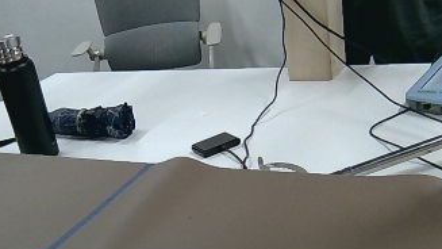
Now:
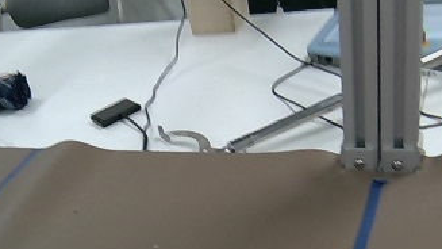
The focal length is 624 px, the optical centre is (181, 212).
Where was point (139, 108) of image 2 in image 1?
[239, 142]
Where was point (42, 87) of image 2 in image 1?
[145, 119]
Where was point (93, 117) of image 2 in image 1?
[195, 147]
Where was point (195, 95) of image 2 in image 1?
[291, 132]
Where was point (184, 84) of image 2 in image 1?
[281, 123]
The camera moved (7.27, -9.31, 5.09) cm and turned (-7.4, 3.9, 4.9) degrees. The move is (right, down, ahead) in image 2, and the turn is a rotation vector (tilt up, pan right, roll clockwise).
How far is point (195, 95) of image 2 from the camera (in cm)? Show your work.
In image 1: (291, 132)
Lens distortion: small
With the camera's turn undone = (291, 132) rotated by (7.4, -3.9, -4.9) degrees = (239, 42)
Disparity in y = 42 − 95 = -53 px
Pixels from centre = 42 − 212 = -170 px
Depth = (focal length × move down − pixels from centre × move ahead) / disparity = (624 × (-9.31) − (-170) × 5.09) / (-53) = (-5809.44 − (-865.3)) / (-53) = -4944.14 / (-53) = 93.3 cm
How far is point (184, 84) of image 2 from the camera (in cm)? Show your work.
In image 1: (281, 123)
Lens distortion: small
With the camera's turn undone = (281, 123) rotated by (7.4, -3.9, -4.9) degrees = (228, 33)
Disparity in y = 33 − 84 = -51 px
Pixels from centre = 33 − 212 = -179 px
Depth = (focal length × move down − pixels from centre × move ahead) / disparity = (624 × (-9.31) − (-179) × 5.09) / (-51) = (-5809.44 − (-911.11)) / (-51) = -4898.33 / (-51) = 96.0 cm
